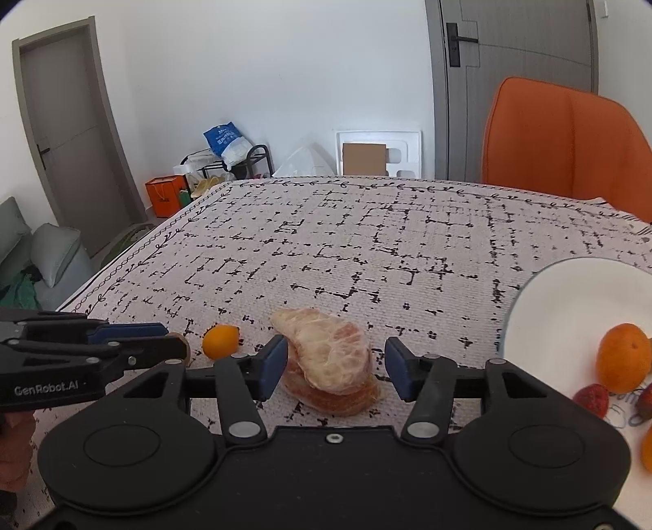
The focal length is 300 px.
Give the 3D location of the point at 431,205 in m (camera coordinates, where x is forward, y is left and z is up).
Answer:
(0.332, -0.111, 0.074)

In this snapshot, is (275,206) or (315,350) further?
(275,206)

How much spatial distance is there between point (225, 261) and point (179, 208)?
2.202m

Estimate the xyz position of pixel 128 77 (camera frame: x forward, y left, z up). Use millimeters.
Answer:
(1706, 1705, 1591)

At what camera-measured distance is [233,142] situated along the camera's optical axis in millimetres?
1677

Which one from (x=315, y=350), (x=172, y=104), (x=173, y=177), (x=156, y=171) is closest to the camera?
(x=315, y=350)

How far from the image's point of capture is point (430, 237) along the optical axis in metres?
0.276

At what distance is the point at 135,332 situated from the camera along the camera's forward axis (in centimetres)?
16.4

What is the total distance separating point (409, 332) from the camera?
19.4 centimetres

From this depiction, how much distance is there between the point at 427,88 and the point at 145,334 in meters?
1.557

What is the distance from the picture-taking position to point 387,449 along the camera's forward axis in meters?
0.052

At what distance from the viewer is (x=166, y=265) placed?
0.303 meters

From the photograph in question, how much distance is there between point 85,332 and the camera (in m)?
0.146

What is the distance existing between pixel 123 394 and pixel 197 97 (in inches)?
87.17

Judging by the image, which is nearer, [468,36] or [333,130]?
[468,36]

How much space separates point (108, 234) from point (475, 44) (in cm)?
294.9

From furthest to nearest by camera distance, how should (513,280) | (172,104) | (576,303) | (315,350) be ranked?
(172,104) > (513,280) > (576,303) > (315,350)

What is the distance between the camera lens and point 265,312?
0.725 ft

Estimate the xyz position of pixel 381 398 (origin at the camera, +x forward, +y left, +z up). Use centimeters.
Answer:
(15.9, -2.6, -7.3)

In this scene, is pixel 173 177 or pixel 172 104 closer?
pixel 172 104

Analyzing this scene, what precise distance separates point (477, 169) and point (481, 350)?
150.9 centimetres

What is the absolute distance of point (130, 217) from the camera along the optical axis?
7.572 feet

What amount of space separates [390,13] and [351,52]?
0.304 meters
